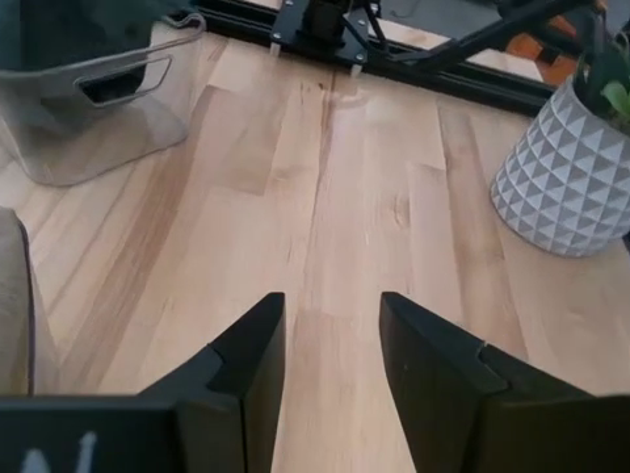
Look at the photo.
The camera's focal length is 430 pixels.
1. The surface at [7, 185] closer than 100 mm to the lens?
No
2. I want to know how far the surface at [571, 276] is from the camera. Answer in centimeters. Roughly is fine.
Approx. 42 cm
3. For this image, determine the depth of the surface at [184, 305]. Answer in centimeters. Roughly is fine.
Approx. 30 cm
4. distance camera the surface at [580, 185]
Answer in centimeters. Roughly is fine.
Approx. 37 cm
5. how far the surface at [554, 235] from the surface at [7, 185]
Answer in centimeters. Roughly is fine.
Approx. 48 cm
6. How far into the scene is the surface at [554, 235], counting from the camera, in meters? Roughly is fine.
Approx. 0.41 m
